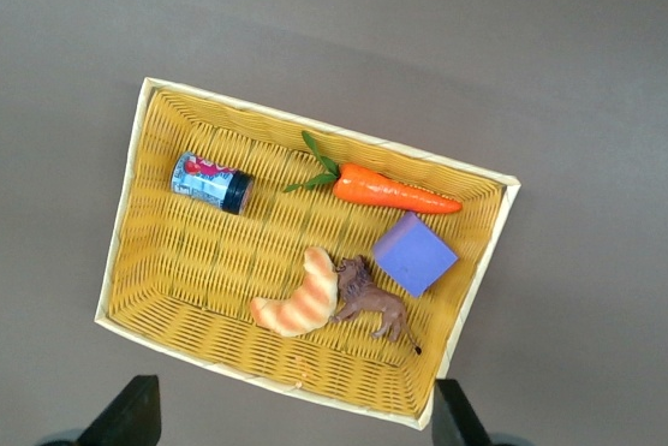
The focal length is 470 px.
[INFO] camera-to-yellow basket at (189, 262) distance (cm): 55.6
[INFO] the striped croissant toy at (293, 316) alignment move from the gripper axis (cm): left by 2.9, down by 9.0
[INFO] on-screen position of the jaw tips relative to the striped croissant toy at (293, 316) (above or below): below
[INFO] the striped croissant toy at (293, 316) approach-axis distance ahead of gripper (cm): 35.1
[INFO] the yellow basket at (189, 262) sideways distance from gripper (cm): left by 15.7
